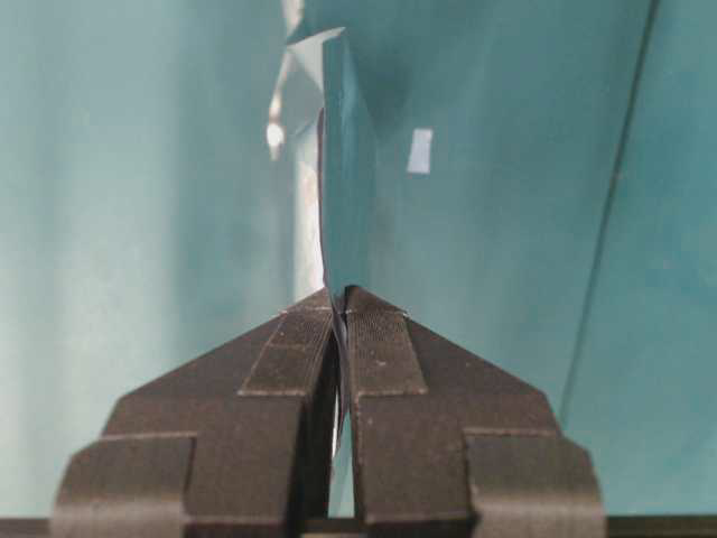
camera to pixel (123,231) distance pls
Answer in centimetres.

29.8 cm

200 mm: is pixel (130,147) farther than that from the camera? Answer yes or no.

yes

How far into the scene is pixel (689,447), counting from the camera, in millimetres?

371 mm

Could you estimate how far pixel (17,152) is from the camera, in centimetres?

28.2 cm

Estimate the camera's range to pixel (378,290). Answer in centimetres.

32.0 cm

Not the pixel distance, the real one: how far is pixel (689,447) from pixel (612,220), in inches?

5.4 in

